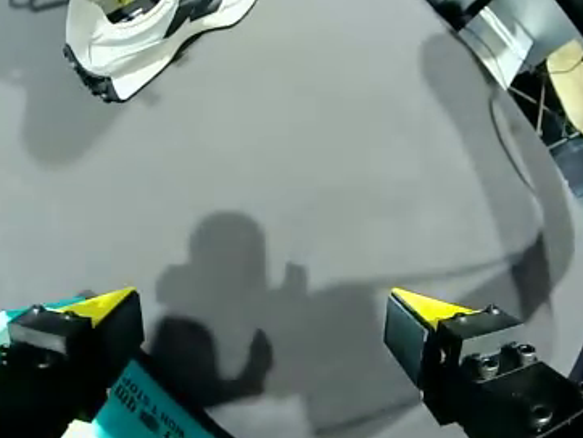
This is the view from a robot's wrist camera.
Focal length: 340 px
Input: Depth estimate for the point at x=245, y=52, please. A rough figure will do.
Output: ~14 in.
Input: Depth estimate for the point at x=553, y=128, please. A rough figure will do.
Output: ~58 in.
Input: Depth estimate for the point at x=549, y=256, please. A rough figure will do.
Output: ~17 in.
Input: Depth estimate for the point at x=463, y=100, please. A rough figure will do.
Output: ~16 in.
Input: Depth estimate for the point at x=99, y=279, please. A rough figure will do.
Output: ~11 in.
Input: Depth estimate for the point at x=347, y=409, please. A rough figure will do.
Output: ~13 in.
